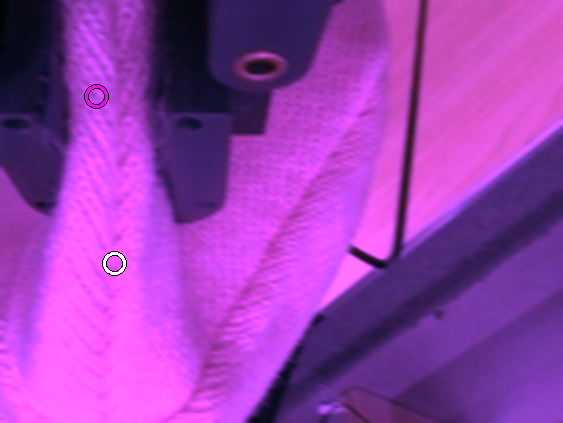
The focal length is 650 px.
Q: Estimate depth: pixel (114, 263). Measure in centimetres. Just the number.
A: 9.1
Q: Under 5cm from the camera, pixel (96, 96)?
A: no
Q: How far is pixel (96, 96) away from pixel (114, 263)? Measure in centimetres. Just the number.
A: 2.4
